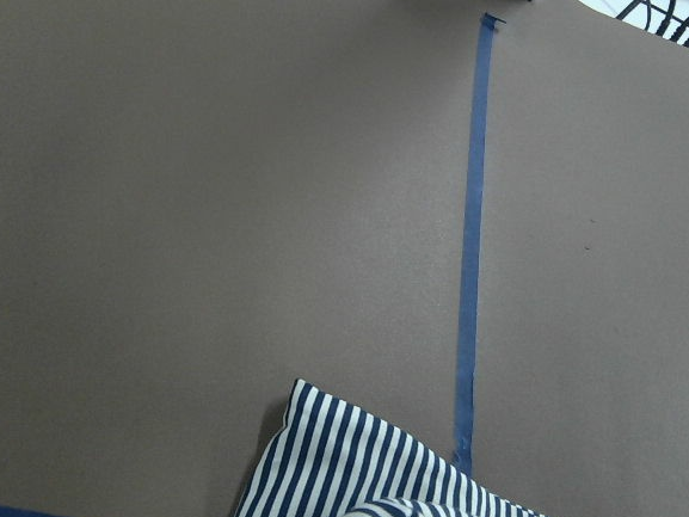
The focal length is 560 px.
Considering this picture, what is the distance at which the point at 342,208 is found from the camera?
291mm

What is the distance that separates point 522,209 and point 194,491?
229 mm

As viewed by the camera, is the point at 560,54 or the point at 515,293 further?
the point at 560,54

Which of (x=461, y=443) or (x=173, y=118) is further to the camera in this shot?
(x=173, y=118)

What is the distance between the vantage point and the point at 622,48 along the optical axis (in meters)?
0.415

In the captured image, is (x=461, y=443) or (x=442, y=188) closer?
(x=461, y=443)

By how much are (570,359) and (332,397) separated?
0.137 m

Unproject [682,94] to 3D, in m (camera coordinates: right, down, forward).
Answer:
(0.252, -0.122, 0.412)

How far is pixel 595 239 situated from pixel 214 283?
223 millimetres

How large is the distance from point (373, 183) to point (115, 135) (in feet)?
0.432

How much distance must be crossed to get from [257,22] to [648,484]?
328 millimetres

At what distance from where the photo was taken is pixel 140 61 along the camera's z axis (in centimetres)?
29.5

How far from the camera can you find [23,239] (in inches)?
9.47

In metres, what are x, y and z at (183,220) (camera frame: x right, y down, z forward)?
(-0.076, -0.018, 0.264)

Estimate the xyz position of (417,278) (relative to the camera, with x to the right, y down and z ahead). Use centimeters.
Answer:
(3.8, 1.0, 28.5)

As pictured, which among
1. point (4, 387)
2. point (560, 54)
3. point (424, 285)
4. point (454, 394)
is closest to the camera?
point (4, 387)

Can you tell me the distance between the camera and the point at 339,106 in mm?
318

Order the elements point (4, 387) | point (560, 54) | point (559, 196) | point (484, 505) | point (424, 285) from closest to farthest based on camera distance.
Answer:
point (4, 387)
point (484, 505)
point (424, 285)
point (559, 196)
point (560, 54)

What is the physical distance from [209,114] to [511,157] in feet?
0.586

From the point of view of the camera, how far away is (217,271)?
0.258m

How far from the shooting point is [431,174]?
1.035ft

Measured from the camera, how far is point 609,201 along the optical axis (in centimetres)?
34.6

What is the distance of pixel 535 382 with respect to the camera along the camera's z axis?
0.915 feet
